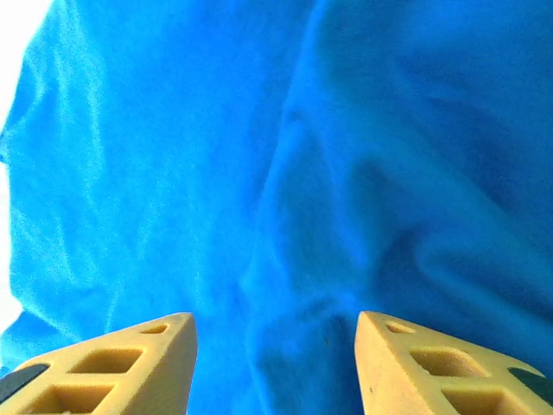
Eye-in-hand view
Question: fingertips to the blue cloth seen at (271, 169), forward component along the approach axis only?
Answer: about 0.035 m

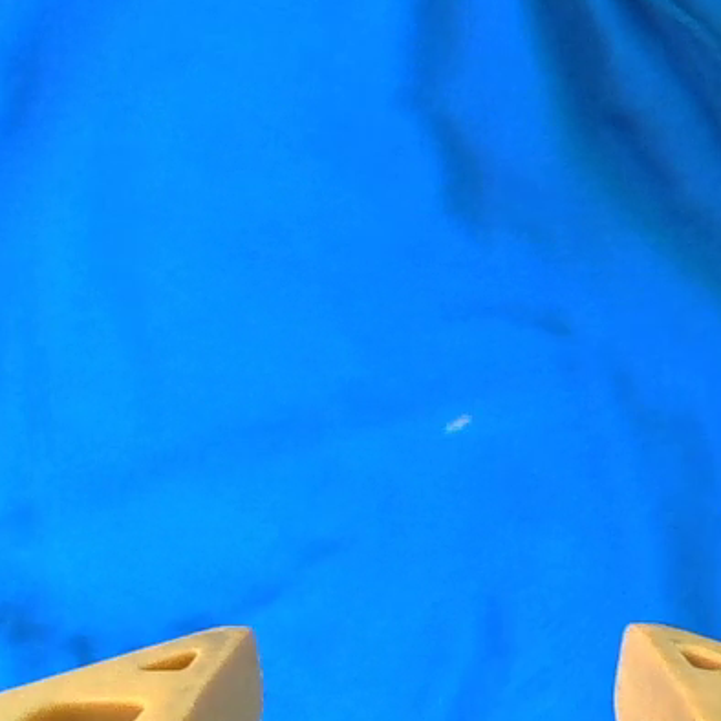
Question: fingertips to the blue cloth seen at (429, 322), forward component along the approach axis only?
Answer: about 0.111 m

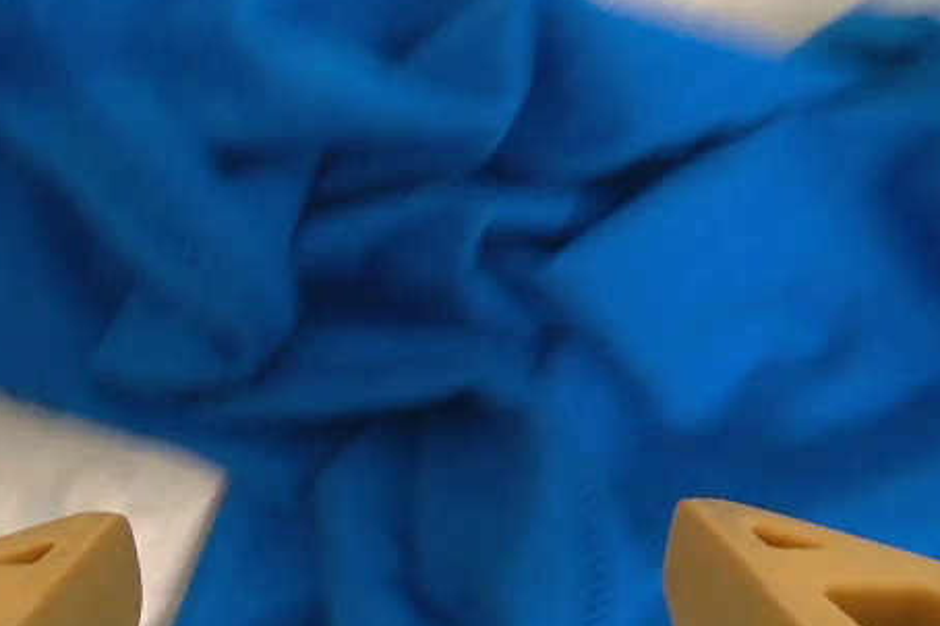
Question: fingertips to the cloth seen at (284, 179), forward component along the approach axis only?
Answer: about 0.081 m

